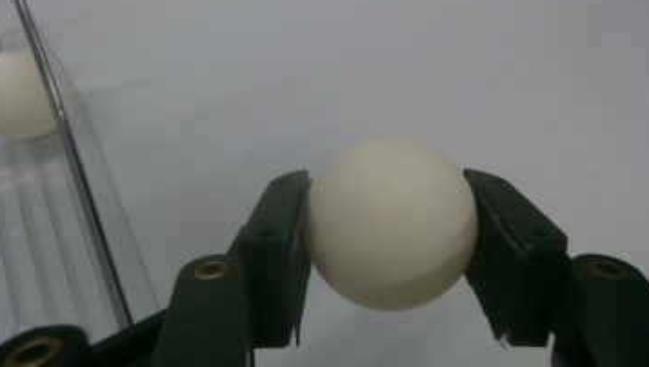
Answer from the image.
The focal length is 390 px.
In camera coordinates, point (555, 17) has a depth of thirty-two centimetres.
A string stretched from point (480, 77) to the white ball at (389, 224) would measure twenty-four centimetres.
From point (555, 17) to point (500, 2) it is five centimetres.
